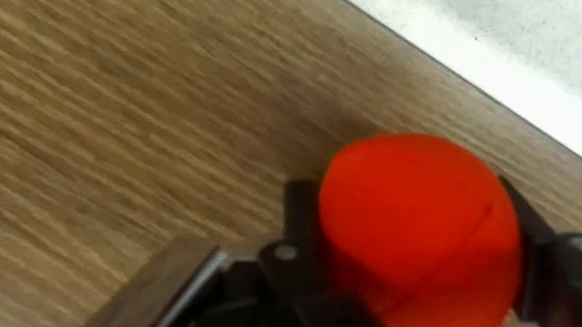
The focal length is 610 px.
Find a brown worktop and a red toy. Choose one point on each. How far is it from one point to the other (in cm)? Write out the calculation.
Brown worktop: at (28, 54), depth ≈ 15.7 cm
Red toy: at (422, 246), depth ≈ 12.9 cm
Difference in the image plane ≈ 10.6 cm
Depth difference = 15.7 - 12.9 = 2.8 cm
Straight-line distance = √(difference in the image plane² + depth difference²) = √(10.6² + 2.8²) = 11.0 cm
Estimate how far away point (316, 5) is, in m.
0.160
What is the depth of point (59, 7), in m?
0.156
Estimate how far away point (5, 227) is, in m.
0.165
